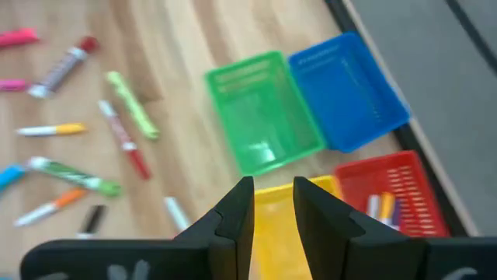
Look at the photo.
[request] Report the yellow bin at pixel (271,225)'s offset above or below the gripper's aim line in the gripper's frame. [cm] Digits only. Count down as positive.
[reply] +17.1
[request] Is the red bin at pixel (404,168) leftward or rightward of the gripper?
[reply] right
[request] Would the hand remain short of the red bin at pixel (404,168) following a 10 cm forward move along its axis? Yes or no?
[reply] yes
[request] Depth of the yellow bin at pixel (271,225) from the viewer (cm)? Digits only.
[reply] 34.1
